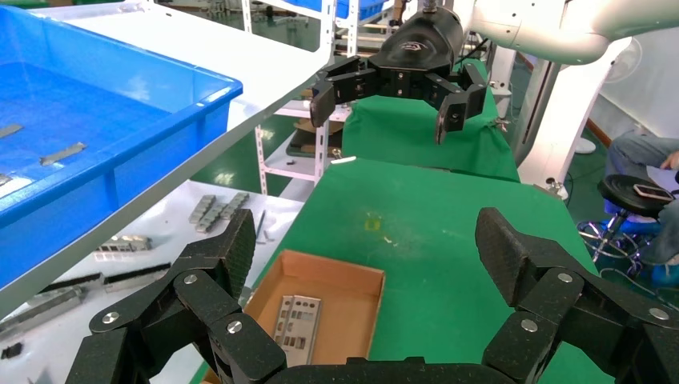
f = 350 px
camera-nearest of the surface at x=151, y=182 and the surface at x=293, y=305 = the surface at x=151, y=182
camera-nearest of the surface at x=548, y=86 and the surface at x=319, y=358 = the surface at x=319, y=358
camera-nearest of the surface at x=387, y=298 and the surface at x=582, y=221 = the surface at x=387, y=298
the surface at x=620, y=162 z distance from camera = 1986 mm
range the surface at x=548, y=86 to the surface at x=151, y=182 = 1848 mm
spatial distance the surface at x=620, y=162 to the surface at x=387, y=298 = 2109 mm
